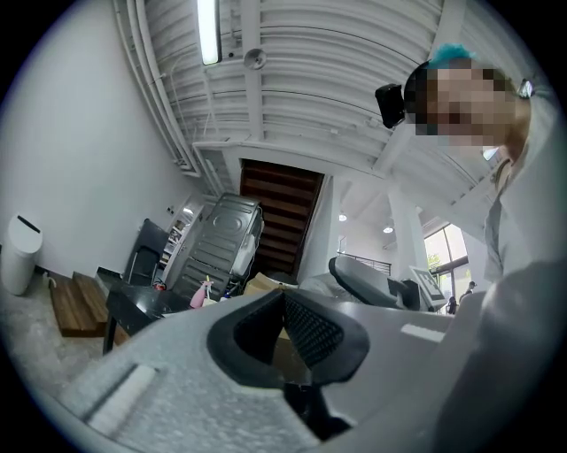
Could you estimate how far the spot at (x=290, y=174) is from the camera (m)?
2.03

Q: distance between the spot at (x=358, y=199) and the spot at (x=331, y=252) (m)?
1.77

For the spot at (x=331, y=252) and the spot at (x=314, y=134), which is farther from the camera?
spot at (x=314, y=134)

